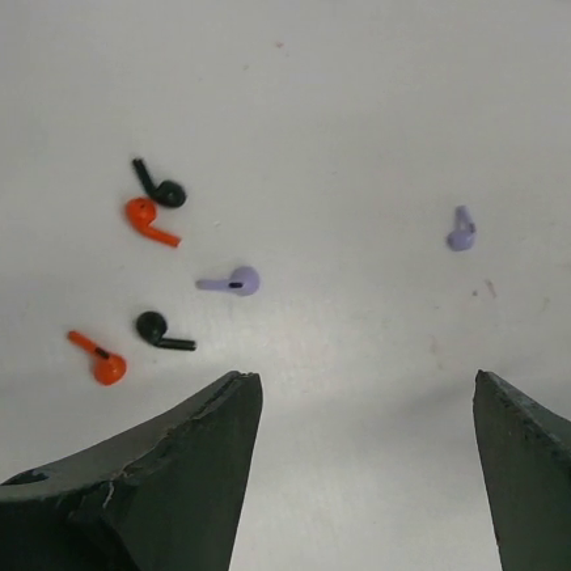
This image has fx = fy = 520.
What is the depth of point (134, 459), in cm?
8.2
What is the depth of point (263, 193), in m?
0.303
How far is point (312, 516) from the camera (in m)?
0.305
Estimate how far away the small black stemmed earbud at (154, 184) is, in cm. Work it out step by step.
Physical span ≈ 2.8 cm
Edge pixels: (137, 173), (184, 204)
Span in pixels = √((184 - 137)² + (204 - 173)²) = 56 px
Depth = focal length × physical span / span in pixels = 520 × 2.8 / 56 = 26.0 cm
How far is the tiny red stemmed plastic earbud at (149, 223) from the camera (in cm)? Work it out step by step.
Physical span ≈ 2.6 cm
Edge pixels: (132, 199), (163, 243)
Span in pixels = √((163 - 132)² + (243 - 199)²) = 54 px
Depth = focal length × physical span / span in pixels = 520 × 2.6 / 54 = 25.0 cm
